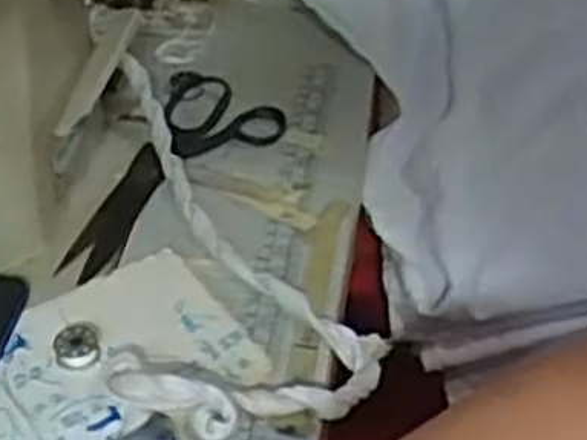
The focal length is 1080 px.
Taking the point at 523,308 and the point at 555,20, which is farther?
the point at 555,20

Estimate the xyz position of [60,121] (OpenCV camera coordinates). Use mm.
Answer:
(-117, -49, 533)

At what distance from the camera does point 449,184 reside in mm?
658

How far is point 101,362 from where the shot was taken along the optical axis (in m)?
0.491

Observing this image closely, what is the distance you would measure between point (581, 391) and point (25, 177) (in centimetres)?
28.1

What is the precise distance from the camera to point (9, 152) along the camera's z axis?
50.5cm

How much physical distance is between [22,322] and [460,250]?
0.254 meters

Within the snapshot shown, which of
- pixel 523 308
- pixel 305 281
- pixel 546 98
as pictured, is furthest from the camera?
pixel 546 98

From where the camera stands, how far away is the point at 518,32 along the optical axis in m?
0.760

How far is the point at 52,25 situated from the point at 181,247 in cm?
13.1

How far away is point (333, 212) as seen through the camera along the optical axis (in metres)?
0.577

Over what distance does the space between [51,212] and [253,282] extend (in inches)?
4.55

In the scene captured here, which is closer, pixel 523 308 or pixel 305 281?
pixel 305 281

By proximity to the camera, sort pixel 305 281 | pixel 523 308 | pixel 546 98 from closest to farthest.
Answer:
pixel 305 281
pixel 523 308
pixel 546 98

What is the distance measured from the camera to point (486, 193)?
656 millimetres

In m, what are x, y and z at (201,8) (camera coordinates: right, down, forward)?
(-0.065, -0.150, 0.757)

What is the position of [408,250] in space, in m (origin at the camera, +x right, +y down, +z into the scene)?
(0.064, 0.017, 0.631)

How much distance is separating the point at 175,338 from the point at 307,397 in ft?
0.241

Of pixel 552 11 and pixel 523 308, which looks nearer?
pixel 523 308

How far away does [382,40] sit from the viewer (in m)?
0.724

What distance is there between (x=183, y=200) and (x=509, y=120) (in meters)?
0.234

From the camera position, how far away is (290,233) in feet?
1.848

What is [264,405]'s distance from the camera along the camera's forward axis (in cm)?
46.7
